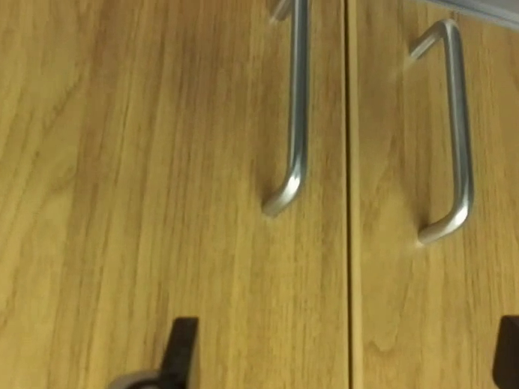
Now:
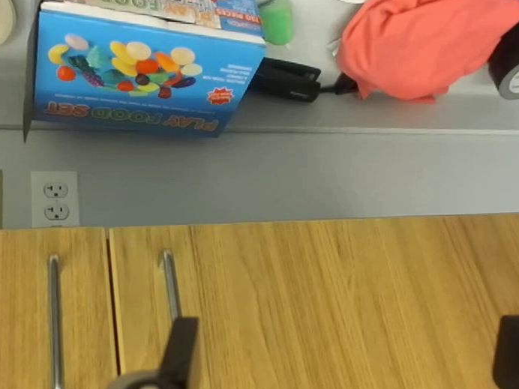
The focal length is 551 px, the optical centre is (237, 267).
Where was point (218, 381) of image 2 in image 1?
[474, 229]
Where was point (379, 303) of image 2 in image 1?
out of view
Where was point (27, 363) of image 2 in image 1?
[230, 129]
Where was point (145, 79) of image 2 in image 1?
out of view
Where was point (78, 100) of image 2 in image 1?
out of view
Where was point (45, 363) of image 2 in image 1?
[254, 137]
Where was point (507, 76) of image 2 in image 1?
out of view
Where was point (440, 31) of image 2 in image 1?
out of view
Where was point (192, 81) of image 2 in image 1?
out of view
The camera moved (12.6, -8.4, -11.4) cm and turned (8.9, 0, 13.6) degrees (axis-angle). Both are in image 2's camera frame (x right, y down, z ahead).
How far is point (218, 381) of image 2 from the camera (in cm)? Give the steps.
Match in image 1: (474, 229)
Lens distortion: small
With the camera's turn undone = (474, 229) rotated by (-8.9, 0, -13.6) degrees = (467, 260)
Disparity in x = 467 - 218 = 249 px
Pixels from centre = 467 - 237 = 230 px
Depth = (focal length * move right - pixels from centre * move ahead) / disparity = (551 * 12.6 - 230 * (-11.4)) / 249 = (6942.6 - (-2622)) / 249 = 9564.6 / 249 = 38.4 cm
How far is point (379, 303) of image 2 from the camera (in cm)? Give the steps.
Match in image 1: out of view, so can't triangulate
Depth ~ 44.4 cm
